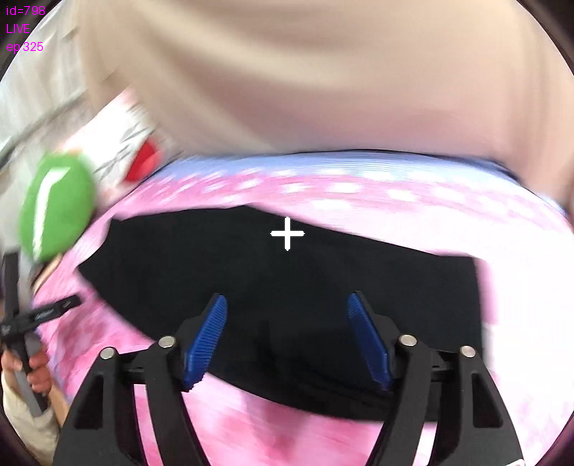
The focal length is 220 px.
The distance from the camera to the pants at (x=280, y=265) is 25.7 cm.
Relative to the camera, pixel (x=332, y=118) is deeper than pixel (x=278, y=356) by 16.5 cm.
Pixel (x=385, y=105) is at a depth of 30.1 cm.
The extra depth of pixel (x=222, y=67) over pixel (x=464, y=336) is 17.5 cm.
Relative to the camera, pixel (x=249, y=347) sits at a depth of 19.8 cm.
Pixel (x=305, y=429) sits 13.2 cm from the camera.
